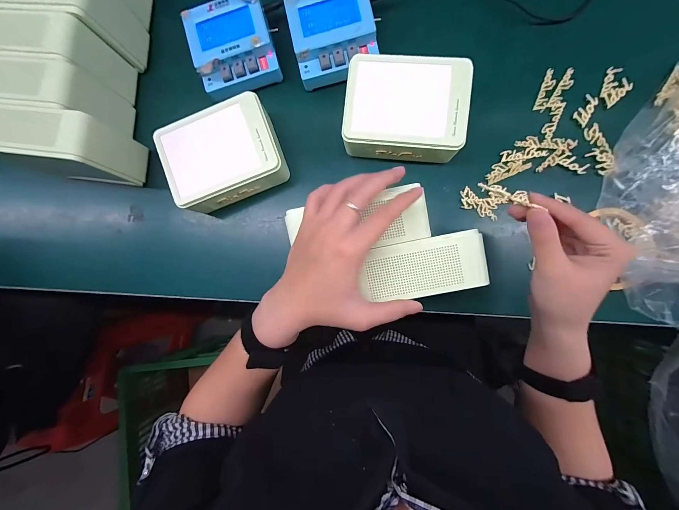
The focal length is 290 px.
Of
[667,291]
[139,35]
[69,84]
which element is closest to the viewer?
[667,291]

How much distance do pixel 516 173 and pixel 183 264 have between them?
1.503ft

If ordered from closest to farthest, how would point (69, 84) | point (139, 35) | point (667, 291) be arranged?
point (667, 291) → point (69, 84) → point (139, 35)

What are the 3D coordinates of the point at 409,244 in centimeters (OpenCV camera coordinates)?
(6.6, -1.0, 27.4)

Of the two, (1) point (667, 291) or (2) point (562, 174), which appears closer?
(1) point (667, 291)

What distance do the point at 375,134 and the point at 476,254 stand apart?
6.94 inches

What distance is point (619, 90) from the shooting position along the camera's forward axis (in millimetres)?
349

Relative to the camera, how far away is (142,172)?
39.9 centimetres

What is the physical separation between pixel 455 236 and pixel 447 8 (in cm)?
33.5

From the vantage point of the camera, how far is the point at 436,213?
37.8cm

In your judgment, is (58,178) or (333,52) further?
(58,178)

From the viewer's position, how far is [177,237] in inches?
15.98

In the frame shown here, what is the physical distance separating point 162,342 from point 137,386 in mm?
150

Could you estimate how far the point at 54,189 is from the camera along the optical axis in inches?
16.88

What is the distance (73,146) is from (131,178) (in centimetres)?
7.3

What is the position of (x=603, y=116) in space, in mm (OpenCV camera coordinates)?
(324, -169, 352)

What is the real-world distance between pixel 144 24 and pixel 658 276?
70.2 centimetres

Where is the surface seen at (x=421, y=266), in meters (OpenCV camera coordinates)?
(0.078, 0.011, 0.276)

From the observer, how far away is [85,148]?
1.071ft

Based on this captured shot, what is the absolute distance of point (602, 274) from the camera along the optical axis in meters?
0.225

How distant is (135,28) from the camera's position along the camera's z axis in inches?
15.31

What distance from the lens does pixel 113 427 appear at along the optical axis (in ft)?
2.572

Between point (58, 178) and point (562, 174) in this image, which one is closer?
point (562, 174)
